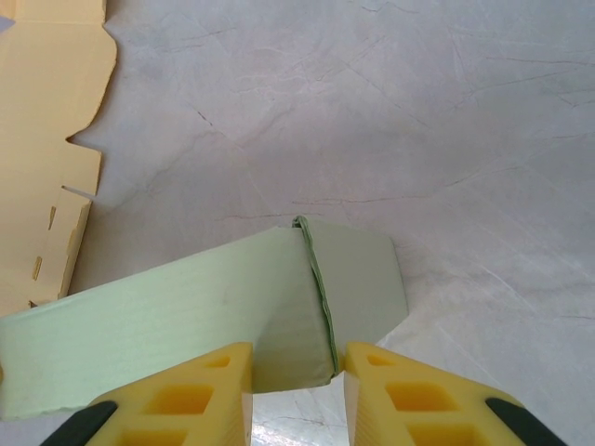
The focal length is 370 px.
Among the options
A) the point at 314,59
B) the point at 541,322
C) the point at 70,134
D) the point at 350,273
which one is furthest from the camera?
the point at 70,134

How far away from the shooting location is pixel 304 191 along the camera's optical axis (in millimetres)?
207

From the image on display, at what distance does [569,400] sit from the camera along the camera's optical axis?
146 mm

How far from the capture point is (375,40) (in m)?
0.20

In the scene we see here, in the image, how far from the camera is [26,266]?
0.32 metres

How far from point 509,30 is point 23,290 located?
39.9cm

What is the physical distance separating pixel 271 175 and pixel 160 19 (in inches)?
6.42

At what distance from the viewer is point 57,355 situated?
0.429 feet

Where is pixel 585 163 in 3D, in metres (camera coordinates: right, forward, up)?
(0.122, 0.151, 0.025)

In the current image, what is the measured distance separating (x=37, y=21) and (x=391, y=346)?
1.396ft

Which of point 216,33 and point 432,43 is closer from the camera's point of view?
point 432,43

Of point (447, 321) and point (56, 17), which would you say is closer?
point (447, 321)

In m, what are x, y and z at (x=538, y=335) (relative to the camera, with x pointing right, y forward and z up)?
(0.103, 0.152, -0.047)

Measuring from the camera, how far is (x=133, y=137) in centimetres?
27.5

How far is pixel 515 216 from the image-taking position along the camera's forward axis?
0.16 meters

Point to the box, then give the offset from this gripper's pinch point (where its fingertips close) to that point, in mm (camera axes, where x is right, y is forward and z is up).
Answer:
(186, 315), offset (-32, 12, 9)

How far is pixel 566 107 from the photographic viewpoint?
6.11 inches

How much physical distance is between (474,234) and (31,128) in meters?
0.38
